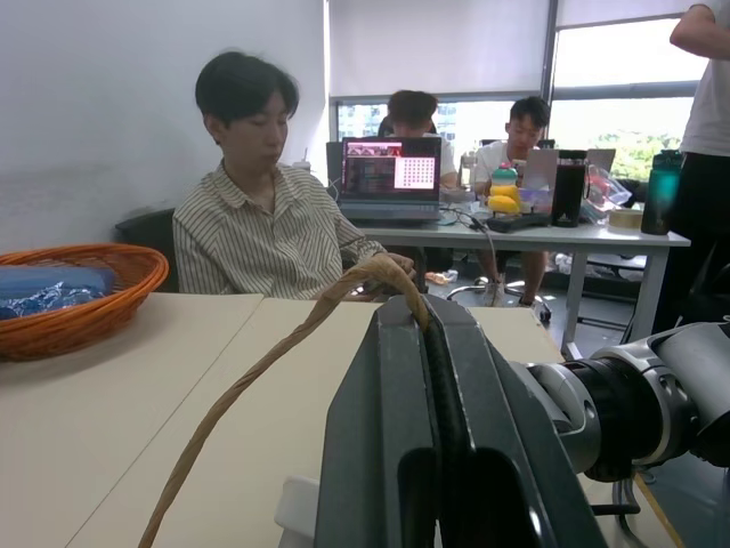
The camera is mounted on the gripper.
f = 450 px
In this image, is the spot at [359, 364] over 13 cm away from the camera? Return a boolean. False
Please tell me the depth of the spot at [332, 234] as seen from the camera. ~106.5 cm.
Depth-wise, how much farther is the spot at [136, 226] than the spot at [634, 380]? ~72.6 cm.
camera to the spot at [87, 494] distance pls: ~33.8 cm.
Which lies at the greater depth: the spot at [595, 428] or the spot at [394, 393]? The spot at [595, 428].
